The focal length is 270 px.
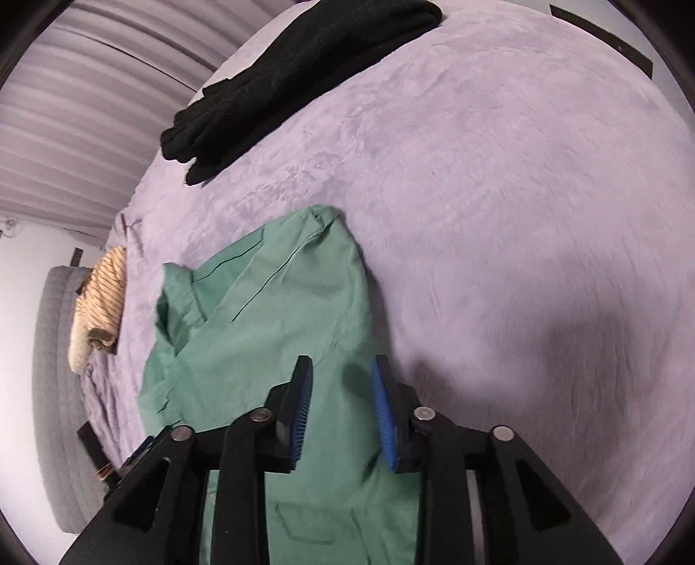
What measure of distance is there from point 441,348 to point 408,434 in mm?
69

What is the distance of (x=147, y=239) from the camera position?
0.569m

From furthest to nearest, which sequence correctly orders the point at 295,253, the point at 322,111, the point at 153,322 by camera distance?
1. the point at 153,322
2. the point at 322,111
3. the point at 295,253

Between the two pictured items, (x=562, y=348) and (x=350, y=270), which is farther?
(x=350, y=270)

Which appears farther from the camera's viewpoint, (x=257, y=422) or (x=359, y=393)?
(x=359, y=393)

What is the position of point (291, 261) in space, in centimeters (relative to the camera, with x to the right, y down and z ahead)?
(-3.7, -2.5, 19.7)

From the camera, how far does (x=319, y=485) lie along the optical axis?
0.157 metres

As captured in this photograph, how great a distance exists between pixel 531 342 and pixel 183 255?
391 mm

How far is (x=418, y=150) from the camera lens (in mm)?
148

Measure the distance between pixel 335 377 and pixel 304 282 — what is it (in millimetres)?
71

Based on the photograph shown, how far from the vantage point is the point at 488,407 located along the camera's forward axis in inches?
4.24

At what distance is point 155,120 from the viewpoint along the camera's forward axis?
100.9 cm

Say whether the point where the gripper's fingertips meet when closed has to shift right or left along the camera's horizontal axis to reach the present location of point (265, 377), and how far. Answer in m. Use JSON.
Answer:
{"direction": "left", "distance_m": 0.063}

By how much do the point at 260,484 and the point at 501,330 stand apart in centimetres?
11.6

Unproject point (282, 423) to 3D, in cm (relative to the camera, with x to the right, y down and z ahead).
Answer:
(-1.8, 4.0, 7.4)

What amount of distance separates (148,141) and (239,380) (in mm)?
1724

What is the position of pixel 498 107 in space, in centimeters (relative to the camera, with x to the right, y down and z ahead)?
(10.1, -12.0, 11.5)

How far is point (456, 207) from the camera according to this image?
13.0cm

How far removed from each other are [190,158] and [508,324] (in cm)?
45.4

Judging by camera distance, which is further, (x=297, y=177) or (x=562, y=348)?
(x=297, y=177)

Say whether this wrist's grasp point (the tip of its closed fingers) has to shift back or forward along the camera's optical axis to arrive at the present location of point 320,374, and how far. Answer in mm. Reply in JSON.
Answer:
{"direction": "forward", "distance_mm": 43}

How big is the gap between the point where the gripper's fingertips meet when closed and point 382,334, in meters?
0.037

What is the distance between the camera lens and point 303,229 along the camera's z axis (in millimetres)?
193

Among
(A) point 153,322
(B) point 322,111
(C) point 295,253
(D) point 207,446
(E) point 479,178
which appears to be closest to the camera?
(D) point 207,446

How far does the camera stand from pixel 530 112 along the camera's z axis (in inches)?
4.02

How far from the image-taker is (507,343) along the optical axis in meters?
0.107

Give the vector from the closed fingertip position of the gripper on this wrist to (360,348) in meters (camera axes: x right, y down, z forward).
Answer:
(0.010, -0.005, 0.025)
